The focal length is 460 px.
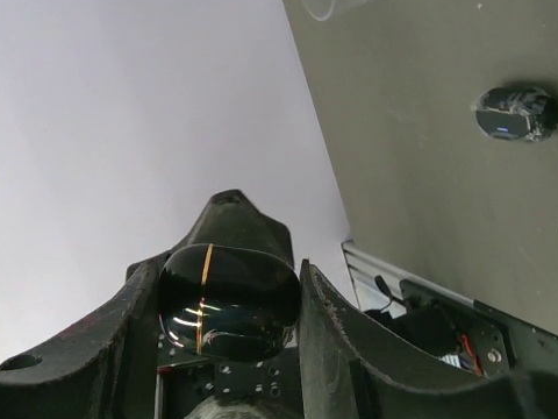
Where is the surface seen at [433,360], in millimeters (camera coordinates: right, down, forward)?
(26, 25, 78)

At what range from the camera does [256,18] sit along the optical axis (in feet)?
2.51

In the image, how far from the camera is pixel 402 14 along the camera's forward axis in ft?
1.49

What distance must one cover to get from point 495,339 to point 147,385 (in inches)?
18.25

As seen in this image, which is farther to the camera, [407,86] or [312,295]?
[407,86]

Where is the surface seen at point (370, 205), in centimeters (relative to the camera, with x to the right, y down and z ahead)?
(13.3, -0.6, 68.3)

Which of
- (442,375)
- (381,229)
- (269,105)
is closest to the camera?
(442,375)

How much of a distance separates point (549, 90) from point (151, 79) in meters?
0.58

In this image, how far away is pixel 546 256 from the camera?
1.273 feet

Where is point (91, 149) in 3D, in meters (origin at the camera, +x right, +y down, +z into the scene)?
(-0.305, -0.097, 0.719)

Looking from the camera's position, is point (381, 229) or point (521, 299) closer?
point (521, 299)

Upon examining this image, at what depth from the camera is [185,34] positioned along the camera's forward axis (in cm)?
73.8

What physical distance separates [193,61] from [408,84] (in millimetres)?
396

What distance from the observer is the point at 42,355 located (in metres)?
0.07

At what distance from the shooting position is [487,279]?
0.47 metres

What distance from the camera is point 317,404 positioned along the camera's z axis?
4.40 inches

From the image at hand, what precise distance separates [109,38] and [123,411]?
29.11 inches

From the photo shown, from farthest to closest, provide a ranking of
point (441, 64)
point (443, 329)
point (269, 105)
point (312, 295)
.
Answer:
point (269, 105)
point (443, 329)
point (441, 64)
point (312, 295)

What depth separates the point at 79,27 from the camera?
69.6 cm

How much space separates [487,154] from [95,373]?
41.0 centimetres

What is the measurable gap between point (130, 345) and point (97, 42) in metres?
0.73

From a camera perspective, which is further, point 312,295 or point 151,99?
point 151,99

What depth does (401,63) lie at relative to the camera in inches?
19.09
